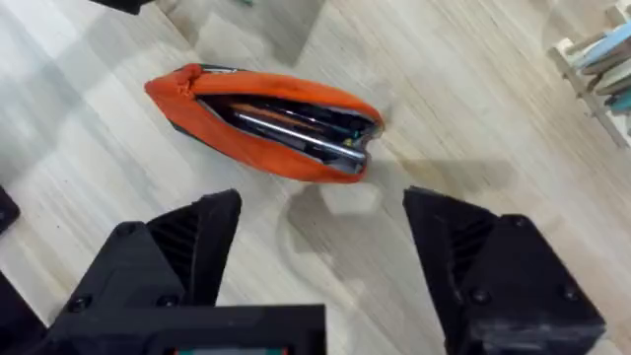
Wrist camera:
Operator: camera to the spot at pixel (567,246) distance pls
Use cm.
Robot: 37.8
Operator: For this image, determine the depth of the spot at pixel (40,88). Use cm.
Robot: 42.7
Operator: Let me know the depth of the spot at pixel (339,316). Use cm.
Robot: 40.4
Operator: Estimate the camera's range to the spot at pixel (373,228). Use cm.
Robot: 39.7
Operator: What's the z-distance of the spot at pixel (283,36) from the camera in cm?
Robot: 39.8
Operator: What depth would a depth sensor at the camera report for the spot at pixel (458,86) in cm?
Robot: 38.3
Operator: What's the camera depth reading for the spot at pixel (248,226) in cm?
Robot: 41.0
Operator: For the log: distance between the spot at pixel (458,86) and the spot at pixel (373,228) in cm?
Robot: 17.8
